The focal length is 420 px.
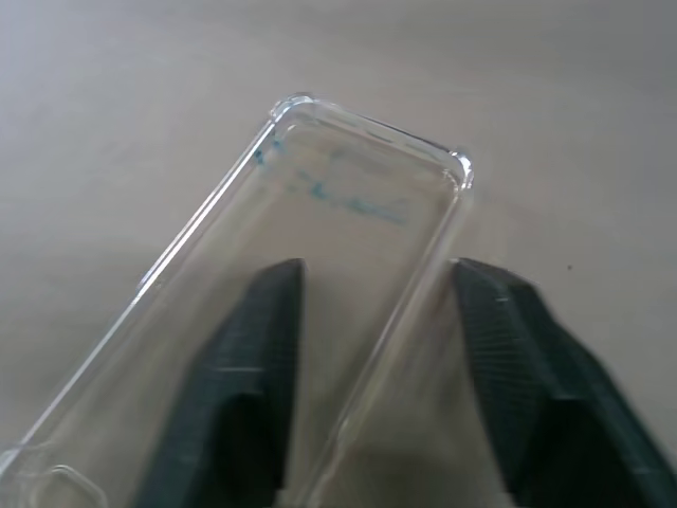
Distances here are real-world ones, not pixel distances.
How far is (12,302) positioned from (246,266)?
5.8 centimetres

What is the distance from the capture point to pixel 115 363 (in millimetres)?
96

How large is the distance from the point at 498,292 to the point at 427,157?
52mm

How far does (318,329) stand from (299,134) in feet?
0.200

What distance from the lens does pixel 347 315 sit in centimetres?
10.1

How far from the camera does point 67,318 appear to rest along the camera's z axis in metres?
0.100

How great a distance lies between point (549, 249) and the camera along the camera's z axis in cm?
10.3

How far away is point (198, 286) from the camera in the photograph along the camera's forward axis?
105 mm

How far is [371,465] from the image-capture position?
0.281ft

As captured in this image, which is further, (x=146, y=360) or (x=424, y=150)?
(x=424, y=150)

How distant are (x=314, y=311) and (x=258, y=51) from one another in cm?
9.1

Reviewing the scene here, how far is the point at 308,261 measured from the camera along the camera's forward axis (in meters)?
0.109

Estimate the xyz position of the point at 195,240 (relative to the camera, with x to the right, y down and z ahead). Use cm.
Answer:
(-3.8, -0.4, 11.0)

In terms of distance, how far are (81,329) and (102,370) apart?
0.012 m

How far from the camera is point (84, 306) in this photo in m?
0.101

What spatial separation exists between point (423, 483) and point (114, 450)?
0.065m

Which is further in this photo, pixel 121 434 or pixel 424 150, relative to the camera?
pixel 424 150

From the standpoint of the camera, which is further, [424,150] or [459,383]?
[424,150]

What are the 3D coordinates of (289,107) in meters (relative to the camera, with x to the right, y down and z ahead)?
(-0.015, -0.045, 0.127)

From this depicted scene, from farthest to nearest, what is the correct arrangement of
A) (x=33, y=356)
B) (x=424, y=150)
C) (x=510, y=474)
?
(x=424, y=150), (x=33, y=356), (x=510, y=474)

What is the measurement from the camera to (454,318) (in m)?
0.100

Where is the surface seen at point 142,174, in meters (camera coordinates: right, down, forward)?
(-0.056, -0.023, 0.118)

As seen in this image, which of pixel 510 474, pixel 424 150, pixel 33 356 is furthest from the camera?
pixel 424 150
